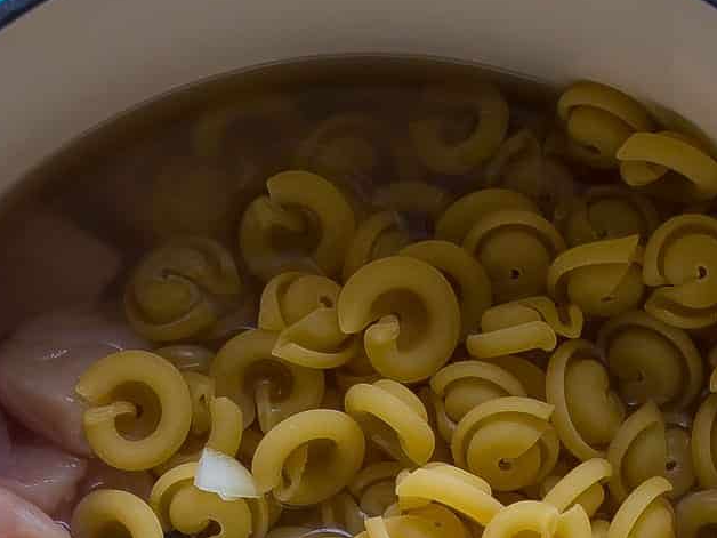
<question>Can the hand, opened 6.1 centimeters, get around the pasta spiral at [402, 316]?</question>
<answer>Yes</answer>
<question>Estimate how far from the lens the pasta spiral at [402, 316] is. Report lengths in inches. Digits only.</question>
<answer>19.0</answer>
